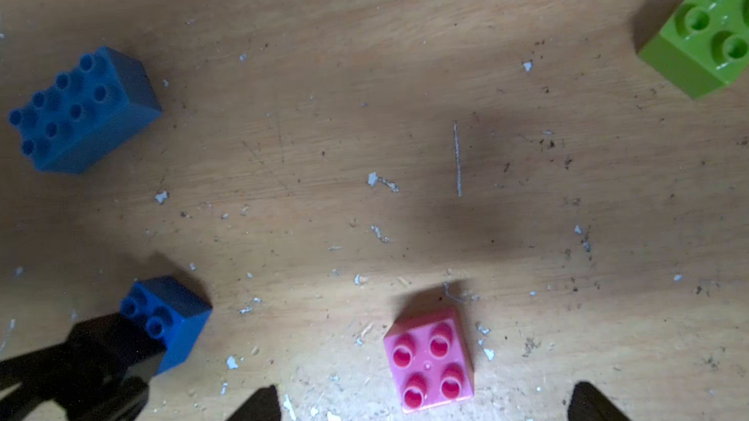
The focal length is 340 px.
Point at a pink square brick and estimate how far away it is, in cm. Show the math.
Pixel: (427, 353)
Edge pixels: (391, 370), (468, 351)
Size in pixels = sqrt((468 - 391)^2 + (370 - 351)^2) = 79 px
Real size ≈ 3.3 cm
Depth = focal length * real size / size in pixels = 340 * 3.3 / 79 = 14.2 cm
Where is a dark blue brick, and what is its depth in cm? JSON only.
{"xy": [99, 102], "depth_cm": 16.4}
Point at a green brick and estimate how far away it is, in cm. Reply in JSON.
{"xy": [726, 20], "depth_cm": 12.7}
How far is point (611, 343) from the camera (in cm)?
15.0
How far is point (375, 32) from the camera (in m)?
0.17
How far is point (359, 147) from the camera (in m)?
0.17
